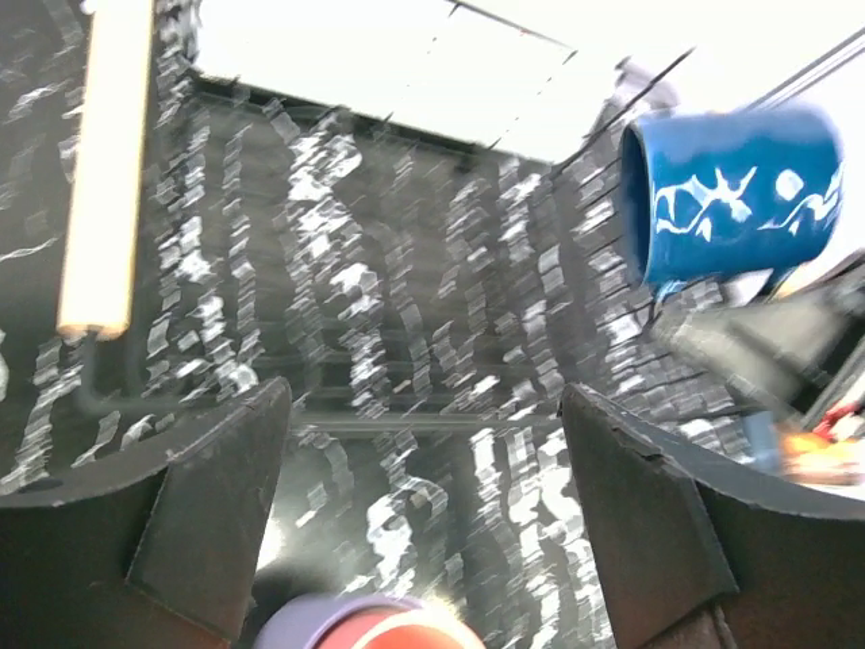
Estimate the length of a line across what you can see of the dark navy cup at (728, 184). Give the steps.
True size ≈ 7.7 cm
Endpoints: (725, 114), (733, 276)
Size in pixels = √((733 − 725)² + (276 − 114)²) = 162 px
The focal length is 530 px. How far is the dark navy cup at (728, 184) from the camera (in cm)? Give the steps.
Depth = focal length × true size / size in pixels = 530 × 7.7 / 162 = 25.2 cm
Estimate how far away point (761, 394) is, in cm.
25.2
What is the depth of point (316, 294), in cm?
42.1
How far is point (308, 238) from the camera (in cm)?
43.3
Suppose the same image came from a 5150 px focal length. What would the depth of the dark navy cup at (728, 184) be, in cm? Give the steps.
Depth = focal length × true size / size in pixels = 5150 × 7.7 / 162 = 244.8 cm
